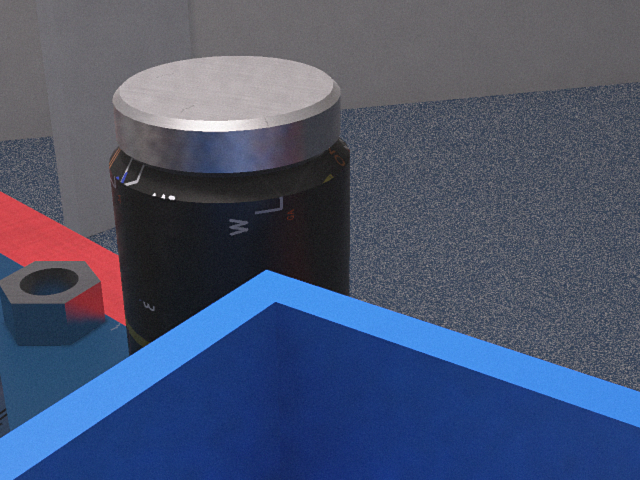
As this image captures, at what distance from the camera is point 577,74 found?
3.656m

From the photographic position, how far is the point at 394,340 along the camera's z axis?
219 mm

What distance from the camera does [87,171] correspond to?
2534 millimetres

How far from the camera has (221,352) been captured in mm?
222

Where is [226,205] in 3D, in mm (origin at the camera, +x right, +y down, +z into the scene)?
(-23, -9, 257)

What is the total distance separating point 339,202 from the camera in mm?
277

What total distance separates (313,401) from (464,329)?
1.975 m

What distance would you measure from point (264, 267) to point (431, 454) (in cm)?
7.0

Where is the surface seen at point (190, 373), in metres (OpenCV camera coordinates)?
(-0.027, 0.028, 0.215)

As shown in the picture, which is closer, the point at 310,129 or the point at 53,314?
the point at 310,129

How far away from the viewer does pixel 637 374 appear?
2025 mm

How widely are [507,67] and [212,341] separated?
3478 mm

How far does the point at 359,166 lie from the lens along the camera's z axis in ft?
9.907

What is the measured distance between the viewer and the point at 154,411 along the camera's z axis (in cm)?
20.8

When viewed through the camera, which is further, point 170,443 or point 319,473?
point 319,473

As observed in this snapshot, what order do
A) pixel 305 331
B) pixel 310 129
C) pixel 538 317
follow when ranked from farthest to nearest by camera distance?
pixel 538 317, pixel 310 129, pixel 305 331

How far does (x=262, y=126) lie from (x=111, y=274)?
0.180 metres

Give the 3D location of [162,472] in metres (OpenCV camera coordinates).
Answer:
(-0.033, 0.049, 0.215)

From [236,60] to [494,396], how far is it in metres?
0.138

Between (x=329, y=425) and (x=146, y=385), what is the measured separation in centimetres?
5.3

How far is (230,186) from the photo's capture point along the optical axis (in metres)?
0.258

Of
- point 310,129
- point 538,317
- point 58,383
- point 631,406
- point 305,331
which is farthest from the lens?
point 538,317
